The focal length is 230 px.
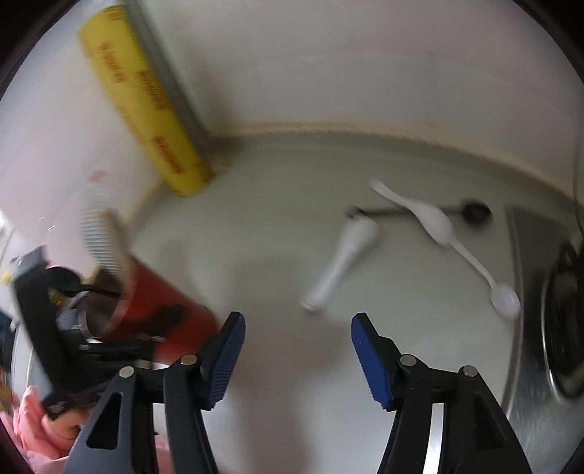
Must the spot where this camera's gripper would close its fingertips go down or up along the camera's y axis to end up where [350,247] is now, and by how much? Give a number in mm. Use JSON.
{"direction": "up", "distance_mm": 46}

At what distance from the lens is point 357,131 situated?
0.324 metres

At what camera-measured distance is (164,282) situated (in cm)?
18.6

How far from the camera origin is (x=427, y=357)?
17.2 centimetres

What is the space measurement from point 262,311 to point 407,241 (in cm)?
19.0

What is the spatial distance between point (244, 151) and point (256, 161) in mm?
70

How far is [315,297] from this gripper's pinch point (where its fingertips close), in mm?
112

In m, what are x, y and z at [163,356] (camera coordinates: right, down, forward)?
(-0.120, 0.092, 0.165)

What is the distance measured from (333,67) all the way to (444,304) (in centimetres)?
36.4

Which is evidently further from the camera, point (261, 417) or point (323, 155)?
point (323, 155)

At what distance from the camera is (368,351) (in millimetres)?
85

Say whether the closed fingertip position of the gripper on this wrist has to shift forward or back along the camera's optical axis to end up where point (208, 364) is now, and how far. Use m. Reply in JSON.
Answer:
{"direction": "back", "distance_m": 0.057}

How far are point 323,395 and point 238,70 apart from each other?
515 millimetres

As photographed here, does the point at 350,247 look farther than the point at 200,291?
No

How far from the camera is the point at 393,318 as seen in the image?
0.668 feet

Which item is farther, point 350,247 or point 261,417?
point 350,247

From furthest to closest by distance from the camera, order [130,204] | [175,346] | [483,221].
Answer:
[130,204], [483,221], [175,346]

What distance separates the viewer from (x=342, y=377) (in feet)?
0.610

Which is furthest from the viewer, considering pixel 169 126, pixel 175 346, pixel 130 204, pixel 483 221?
pixel 130 204

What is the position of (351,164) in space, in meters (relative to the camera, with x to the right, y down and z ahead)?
(0.095, -0.154, 0.346)

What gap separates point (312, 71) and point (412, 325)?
38.7cm

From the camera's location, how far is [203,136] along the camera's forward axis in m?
0.369

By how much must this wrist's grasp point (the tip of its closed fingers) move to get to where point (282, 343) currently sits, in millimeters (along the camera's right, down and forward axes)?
(-14, 54, 91)

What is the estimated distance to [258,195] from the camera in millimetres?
358

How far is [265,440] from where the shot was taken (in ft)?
0.540

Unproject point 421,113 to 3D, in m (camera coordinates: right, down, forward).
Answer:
(0.198, -0.223, 0.255)

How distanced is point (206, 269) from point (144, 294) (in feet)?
0.490
